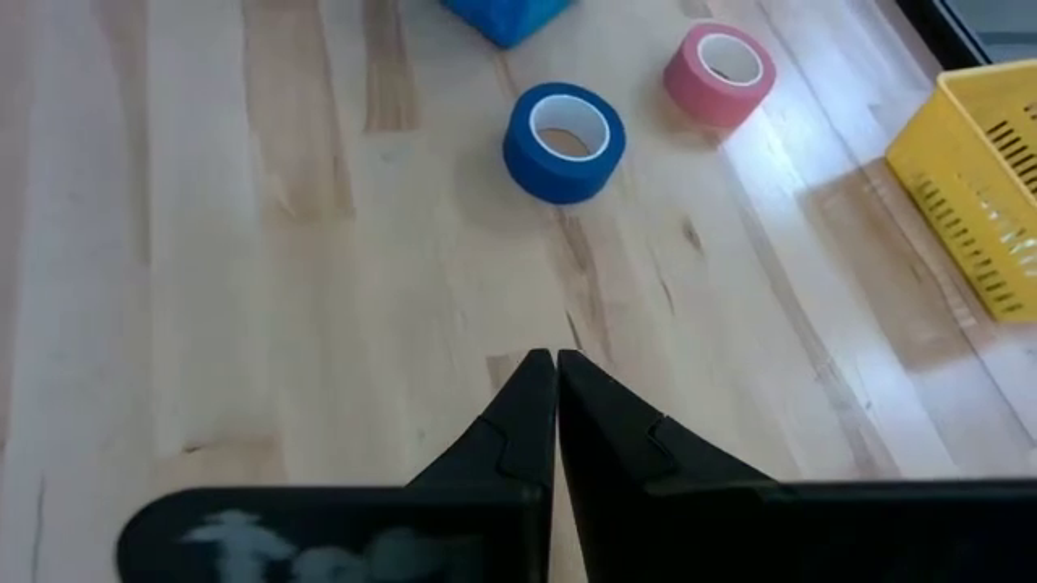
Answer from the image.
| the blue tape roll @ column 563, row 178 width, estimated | 5.7 cm |
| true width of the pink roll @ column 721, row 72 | 5.7 cm |
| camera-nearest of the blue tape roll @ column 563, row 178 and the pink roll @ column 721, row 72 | the blue tape roll |
